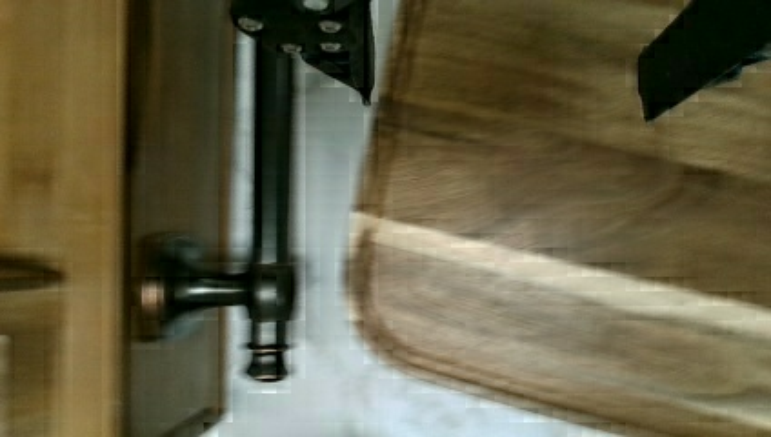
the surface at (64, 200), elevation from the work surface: 0.123 m
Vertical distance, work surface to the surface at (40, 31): 0.123 m
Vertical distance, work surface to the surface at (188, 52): 0.063 m
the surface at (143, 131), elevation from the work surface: 0.107 m
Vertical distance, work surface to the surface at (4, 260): 0.123 m
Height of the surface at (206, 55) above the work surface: 0.040 m
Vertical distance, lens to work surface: 0.346 m
